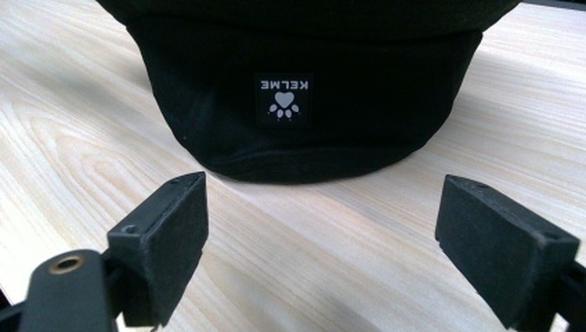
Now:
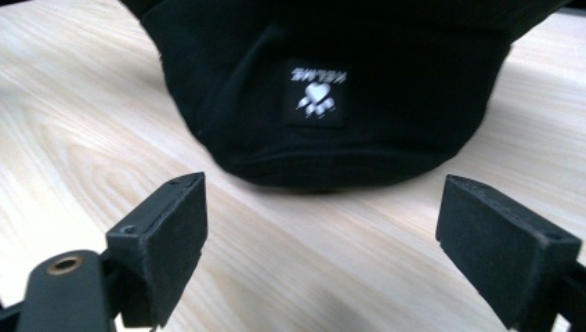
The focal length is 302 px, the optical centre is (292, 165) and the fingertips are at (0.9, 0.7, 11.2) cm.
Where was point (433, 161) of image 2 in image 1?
[403, 152]
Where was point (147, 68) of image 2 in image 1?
[133, 61]
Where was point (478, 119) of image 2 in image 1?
[445, 114]
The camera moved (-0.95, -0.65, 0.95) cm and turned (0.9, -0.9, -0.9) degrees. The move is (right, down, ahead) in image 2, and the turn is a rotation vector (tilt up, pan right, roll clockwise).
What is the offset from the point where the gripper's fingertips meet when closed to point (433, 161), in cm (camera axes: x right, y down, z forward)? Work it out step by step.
In image 1: (403, 152)
Lens distortion: small
Without the rotation = (403, 152) rotated by (-0.9, 0.9, 0.9) degrees = (409, 158)
Parallax in x = 409 - 433 = -24 px
Pixels from centre = 409 - 292 = 117 px
Depth = (focal length × move right - pixels from centre × move ahead) / parallax = (302 × (-0.95) - 117 × 0.95) / (-24) = (-286.9 - 111.15) / (-24) = -398.05 / (-24) = 16.6 cm
Right of the camera = (x - centre x) × depth / focal length = (433 - 292) × 16.6 / 302 = 7.8 cm
Down from the camera = (y - centre y) × depth / focal length = (161 - 165) × 16.6 / 302 = -0.2 cm
From the fingertips = (right, down, depth) - fingertips = (7.8, -0.2, 16.6) - (0.9, 0.7, 11.2) = (6.9, -0.9, 5.4) cm
If I closed now, would that point be between the fingertips? no
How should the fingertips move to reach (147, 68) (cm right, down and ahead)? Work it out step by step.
In image 1: (133, 61)
Lens distortion: small
Without the rotation = (133, 61) rotated by (-0.9, 0.9, 0.9) degrees = (141, 65)
Parallax in x = 141 - 147 = -6 px, too small to triangulate
Estimated depth ≈ 30.1 cm
Right of the camera ≈ -14.6 cm
Down from the camera ≈ -9.8 cm
From the fingertips = (right, down, depth) - fingertips = (-14.6, -9.8, 30.1) - (0.9, 0.7, 11.2) = (-15.5, -10.5, 18.9) cm
If I closed now, would that point be between the fingertips? no
